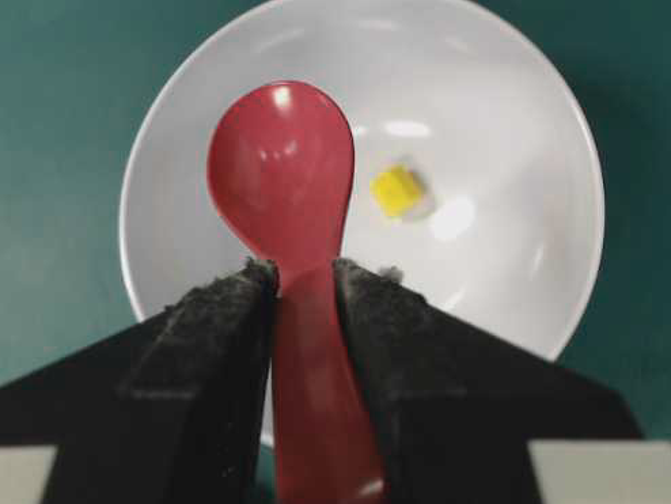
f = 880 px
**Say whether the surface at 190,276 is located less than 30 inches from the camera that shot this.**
yes

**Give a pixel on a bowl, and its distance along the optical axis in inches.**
531,101, 10.8 inches

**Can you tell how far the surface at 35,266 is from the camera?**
14.0 inches

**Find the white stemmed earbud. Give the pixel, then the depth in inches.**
not found

